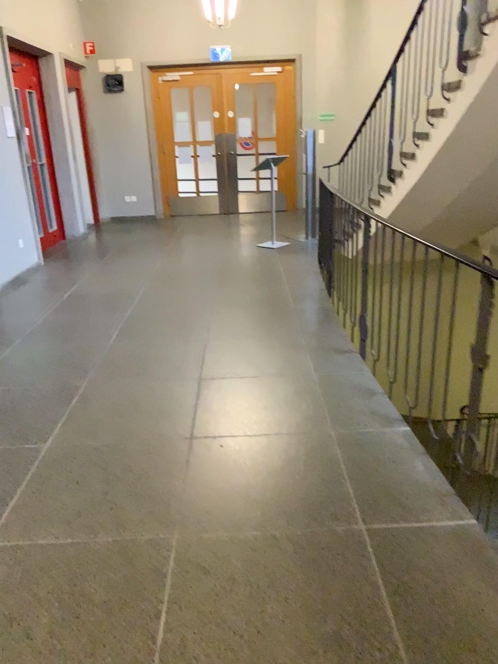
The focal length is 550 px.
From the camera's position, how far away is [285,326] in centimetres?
414

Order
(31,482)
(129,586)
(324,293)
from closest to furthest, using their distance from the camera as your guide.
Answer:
(129,586) < (31,482) < (324,293)

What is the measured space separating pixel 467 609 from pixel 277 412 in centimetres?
139

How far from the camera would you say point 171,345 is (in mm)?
3863

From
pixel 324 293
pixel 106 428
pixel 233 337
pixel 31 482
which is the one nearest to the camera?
pixel 31 482

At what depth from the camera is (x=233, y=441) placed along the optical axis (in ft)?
8.67

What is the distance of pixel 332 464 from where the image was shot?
243 cm

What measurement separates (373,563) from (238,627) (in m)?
0.51

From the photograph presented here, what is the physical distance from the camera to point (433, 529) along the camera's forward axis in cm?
201

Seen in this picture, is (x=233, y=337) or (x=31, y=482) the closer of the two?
(x=31, y=482)

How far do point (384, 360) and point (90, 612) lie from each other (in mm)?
2027

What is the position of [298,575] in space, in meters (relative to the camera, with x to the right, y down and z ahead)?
(0.17, 0.83, 1.82)

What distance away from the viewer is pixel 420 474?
2322 millimetres

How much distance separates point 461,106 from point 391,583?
10.2 ft

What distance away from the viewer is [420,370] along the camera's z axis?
2605 mm

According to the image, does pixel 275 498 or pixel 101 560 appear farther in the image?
pixel 275 498

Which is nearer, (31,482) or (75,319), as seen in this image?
(31,482)

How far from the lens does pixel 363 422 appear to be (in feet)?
9.06

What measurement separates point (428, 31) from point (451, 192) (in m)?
1.25

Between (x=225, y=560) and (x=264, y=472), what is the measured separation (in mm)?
542

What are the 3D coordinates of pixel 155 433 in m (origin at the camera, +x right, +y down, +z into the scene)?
(-0.46, 0.54, 2.74)

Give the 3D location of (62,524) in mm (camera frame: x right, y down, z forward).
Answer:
(-708, 760, 2102)

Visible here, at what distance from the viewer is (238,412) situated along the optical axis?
291 centimetres
